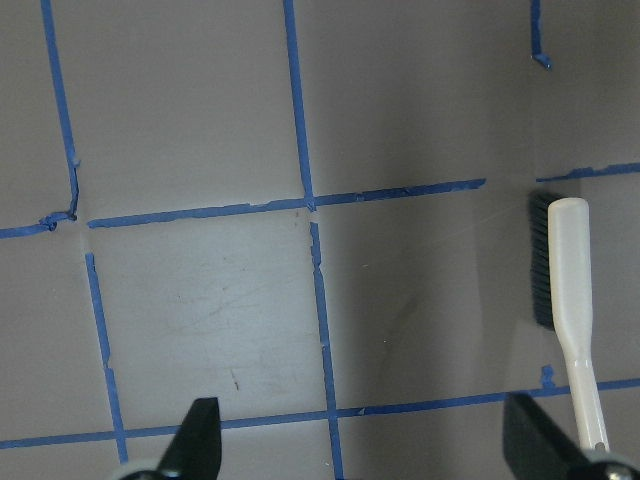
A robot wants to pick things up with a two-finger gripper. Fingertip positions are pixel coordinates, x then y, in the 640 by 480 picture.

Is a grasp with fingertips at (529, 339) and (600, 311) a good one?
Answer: Yes

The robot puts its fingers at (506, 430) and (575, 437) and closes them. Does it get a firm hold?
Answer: No

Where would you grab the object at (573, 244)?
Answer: [[527, 326], [598, 308]]

